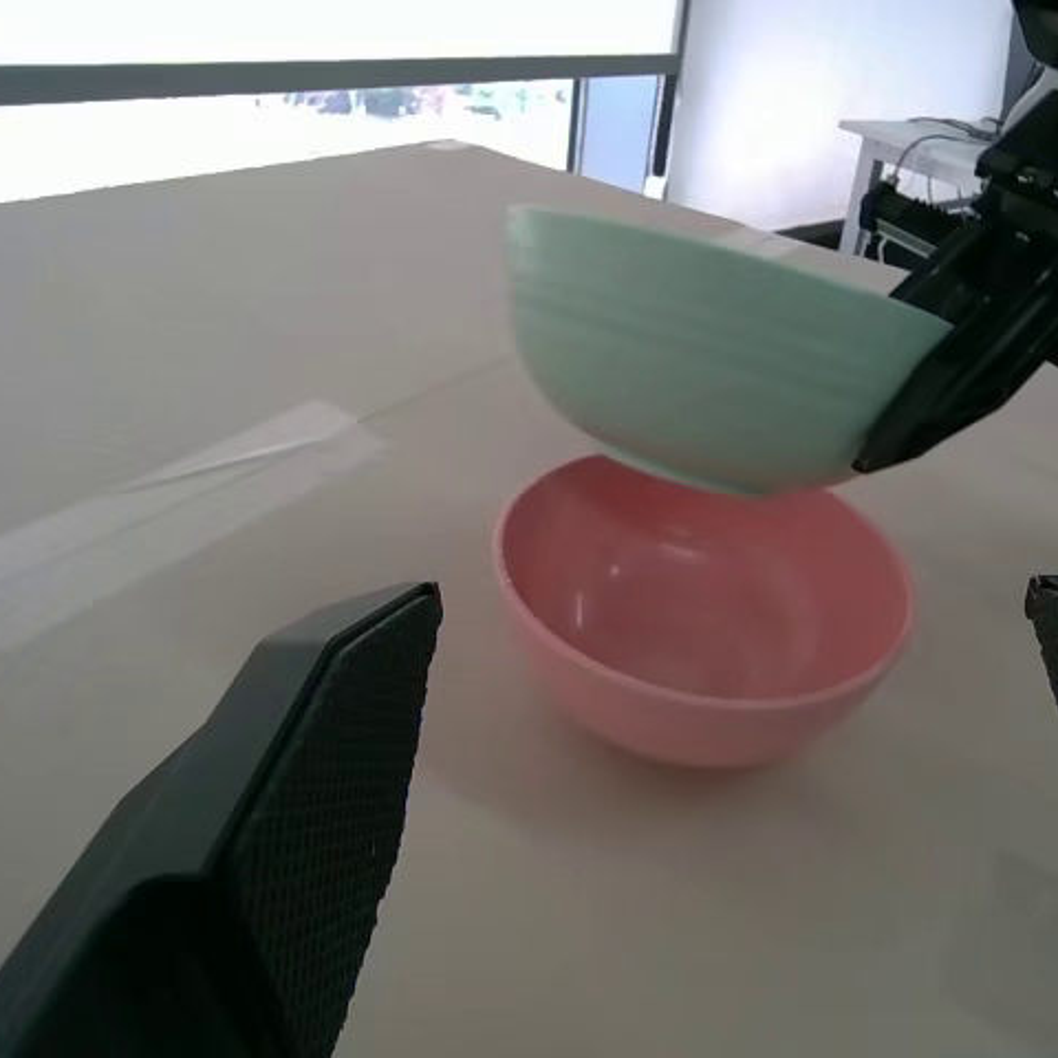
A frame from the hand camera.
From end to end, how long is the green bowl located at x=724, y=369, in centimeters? ~9.3 centimetres
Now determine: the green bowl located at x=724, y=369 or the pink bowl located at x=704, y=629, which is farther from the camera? The pink bowl
